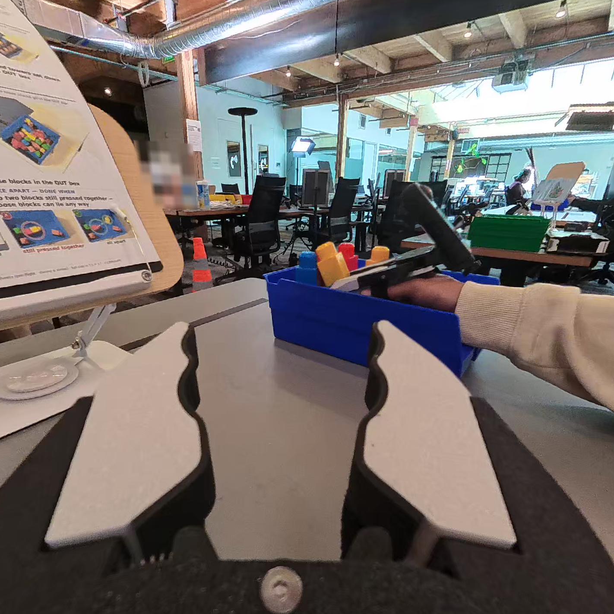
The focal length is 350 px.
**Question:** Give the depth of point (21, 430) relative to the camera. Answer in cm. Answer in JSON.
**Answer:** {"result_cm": 31.7}

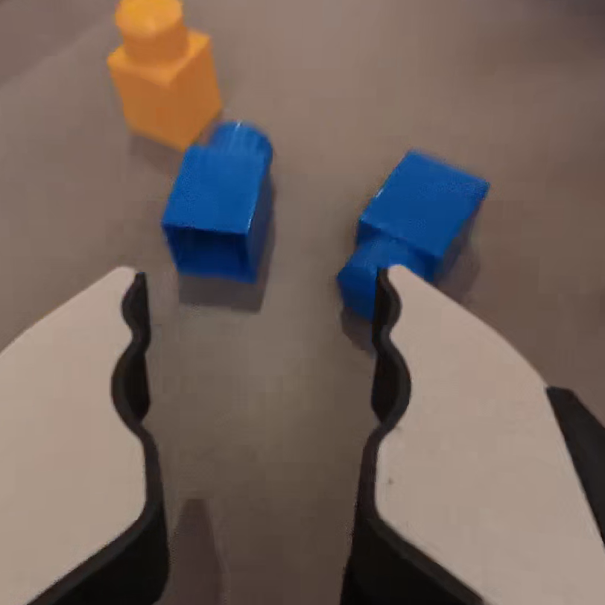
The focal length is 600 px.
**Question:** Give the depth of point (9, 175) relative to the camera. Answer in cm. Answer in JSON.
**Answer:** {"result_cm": 26.1}

